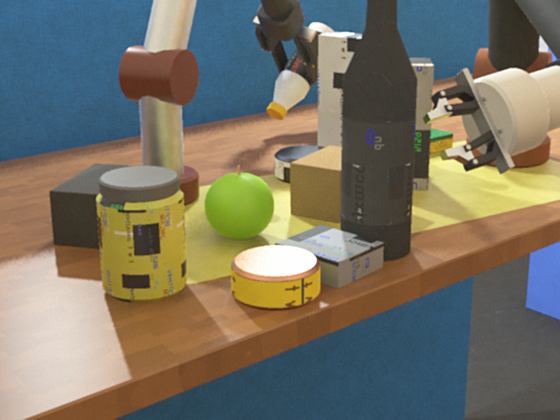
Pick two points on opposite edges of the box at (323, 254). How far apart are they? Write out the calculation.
Actual span ≈ 10.6 cm
Endpoints: (277, 242), (377, 270)
Apparent span = √((377 - 277)² + (270 - 242)²) = 104 px
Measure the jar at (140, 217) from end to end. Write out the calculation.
Actual span ≈ 13.1 cm
Endpoints: (138, 166), (145, 302)
Apparent span = √((145 - 138)² + (302 - 166)²) = 136 px
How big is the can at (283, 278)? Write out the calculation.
Actual span ≈ 8.3 cm
Endpoints: (231, 278), (319, 278)
Apparent span = 319 - 231 = 88 px
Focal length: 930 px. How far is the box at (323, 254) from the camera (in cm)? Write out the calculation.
Distance from the camera = focal length · actual span / apparent span = 930 · 10.6 / 104 = 94.8 cm
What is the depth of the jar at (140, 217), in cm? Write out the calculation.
Distance from the camera = focal length · actual span / apparent span = 930 · 13.1 / 136 = 89.6 cm
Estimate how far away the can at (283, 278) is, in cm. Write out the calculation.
Distance from the camera = focal length · actual span / apparent span = 930 · 8.3 / 88 = 87.7 cm
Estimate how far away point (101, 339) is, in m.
0.807
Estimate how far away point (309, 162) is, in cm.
110.4
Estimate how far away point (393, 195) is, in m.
0.955
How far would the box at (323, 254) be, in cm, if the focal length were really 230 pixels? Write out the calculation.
Distance from the camera = focal length · actual span / apparent span = 230 · 10.6 / 104 = 23.4 cm
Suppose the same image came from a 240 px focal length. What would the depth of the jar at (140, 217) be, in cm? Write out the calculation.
Distance from the camera = focal length · actual span / apparent span = 240 · 13.1 / 136 = 23.1 cm
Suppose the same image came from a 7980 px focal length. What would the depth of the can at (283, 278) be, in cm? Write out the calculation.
Distance from the camera = focal length · actual span / apparent span = 7980 · 8.3 / 88 = 752.7 cm
